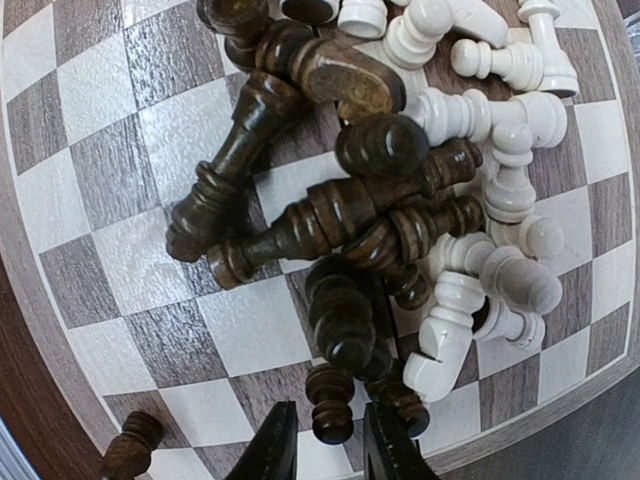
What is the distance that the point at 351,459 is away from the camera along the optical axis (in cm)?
11.6

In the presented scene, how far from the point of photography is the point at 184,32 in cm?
8.5

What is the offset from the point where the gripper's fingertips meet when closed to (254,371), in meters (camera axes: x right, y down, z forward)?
(-0.025, -0.010, 0.014)

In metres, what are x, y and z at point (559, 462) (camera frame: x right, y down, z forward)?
(0.168, 0.161, 0.165)

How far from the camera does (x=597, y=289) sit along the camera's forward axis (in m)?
0.11

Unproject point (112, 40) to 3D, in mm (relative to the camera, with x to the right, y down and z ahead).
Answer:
(-70, -65, 83)

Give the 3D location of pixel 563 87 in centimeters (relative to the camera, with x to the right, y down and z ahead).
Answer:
(7.3, -4.6, 7.9)

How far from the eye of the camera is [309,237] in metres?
0.08

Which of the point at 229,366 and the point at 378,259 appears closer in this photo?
the point at 378,259

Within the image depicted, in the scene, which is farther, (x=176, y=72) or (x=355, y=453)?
(x=355, y=453)

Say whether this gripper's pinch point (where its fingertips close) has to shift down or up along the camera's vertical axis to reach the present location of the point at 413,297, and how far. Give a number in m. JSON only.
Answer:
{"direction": "up", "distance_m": 0.038}

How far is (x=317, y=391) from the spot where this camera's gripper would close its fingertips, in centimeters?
1.0

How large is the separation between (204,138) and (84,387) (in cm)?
11.2

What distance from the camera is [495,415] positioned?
4.61 inches

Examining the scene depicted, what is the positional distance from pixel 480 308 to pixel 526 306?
2.3 centimetres

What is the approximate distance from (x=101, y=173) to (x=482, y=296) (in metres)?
0.12

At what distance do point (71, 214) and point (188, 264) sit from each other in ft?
0.16

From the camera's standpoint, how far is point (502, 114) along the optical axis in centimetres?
8.1

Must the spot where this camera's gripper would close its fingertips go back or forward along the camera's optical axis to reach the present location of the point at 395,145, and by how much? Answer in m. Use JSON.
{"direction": "back", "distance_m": 0.036}

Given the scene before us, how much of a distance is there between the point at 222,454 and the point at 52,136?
13.6 cm

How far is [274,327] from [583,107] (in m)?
0.14

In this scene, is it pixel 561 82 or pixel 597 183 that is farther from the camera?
pixel 597 183

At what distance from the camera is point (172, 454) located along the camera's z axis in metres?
0.11

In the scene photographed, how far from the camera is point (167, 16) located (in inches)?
3.28

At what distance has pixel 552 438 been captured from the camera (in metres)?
0.16
